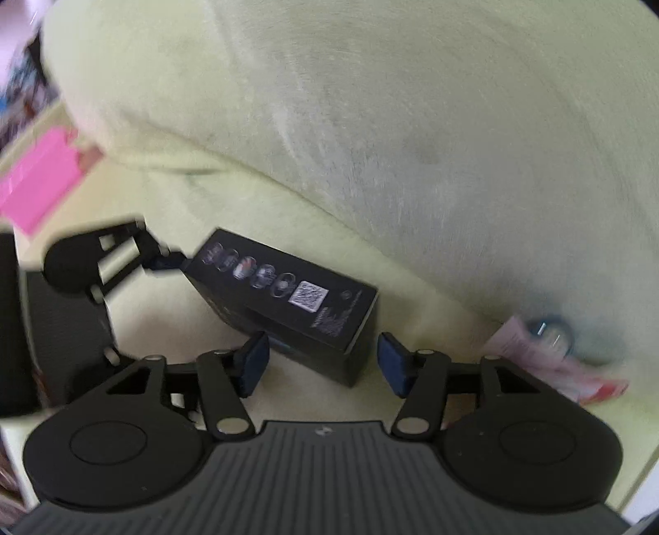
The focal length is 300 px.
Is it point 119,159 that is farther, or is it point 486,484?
point 119,159

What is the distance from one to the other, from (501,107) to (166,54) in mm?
278

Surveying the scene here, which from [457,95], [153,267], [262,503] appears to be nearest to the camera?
[262,503]

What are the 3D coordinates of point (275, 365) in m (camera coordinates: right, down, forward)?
(-0.037, 0.080, 0.231)

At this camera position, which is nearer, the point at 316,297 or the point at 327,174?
the point at 316,297

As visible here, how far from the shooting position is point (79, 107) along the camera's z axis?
1.433ft

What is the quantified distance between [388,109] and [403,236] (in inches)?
3.86

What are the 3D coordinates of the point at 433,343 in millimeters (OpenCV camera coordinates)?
(84, 60, 217)

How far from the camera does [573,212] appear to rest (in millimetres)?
96

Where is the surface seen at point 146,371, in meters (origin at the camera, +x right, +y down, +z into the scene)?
(-0.051, 0.031, 0.074)

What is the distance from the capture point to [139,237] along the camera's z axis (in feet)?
0.600

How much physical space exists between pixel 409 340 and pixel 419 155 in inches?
5.51

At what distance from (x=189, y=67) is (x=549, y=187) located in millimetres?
272

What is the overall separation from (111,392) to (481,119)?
154 mm

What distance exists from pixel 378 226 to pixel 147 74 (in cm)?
28.8

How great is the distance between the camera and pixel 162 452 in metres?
0.044

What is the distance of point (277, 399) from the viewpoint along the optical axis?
0.215m

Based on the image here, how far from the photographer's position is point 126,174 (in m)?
0.447

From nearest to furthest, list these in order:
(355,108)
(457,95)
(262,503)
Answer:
1. (262,503)
2. (457,95)
3. (355,108)

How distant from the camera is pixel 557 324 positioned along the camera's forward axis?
138 mm

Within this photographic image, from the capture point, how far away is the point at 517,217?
0.122 metres

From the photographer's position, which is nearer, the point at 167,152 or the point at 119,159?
the point at 167,152

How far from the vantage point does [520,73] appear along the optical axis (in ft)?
0.247
